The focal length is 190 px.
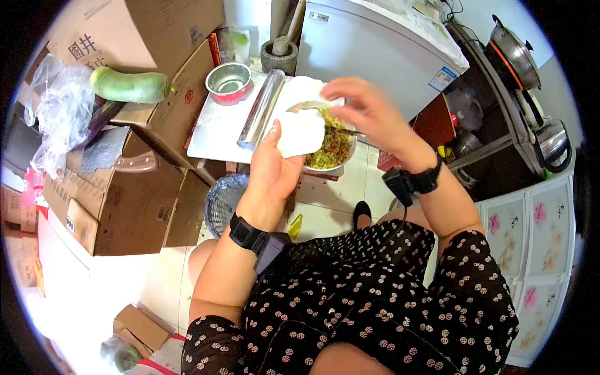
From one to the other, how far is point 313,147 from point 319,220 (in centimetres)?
60.9

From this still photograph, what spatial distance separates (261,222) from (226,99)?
36.3 cm

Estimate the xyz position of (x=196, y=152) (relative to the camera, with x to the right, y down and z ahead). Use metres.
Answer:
(-0.249, -0.097, 0.442)

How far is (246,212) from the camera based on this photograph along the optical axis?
0.268m

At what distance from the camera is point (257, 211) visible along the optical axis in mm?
268

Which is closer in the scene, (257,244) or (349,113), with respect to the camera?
(349,113)

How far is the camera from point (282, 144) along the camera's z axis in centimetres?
31.3

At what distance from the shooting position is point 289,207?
34.93 inches

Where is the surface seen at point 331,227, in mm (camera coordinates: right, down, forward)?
(173, 175, 868)

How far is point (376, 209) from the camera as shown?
35.25 inches

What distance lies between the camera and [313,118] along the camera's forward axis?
312mm

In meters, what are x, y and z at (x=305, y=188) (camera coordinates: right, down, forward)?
(0.051, -0.006, 0.910)

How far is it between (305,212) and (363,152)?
1.509ft

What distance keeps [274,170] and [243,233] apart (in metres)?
0.102

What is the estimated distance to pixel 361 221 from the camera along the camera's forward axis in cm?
85.9

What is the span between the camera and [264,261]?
255 millimetres

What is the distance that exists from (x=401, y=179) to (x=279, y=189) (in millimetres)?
191

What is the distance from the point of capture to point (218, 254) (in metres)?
0.267

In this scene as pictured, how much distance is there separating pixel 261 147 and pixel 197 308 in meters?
0.274
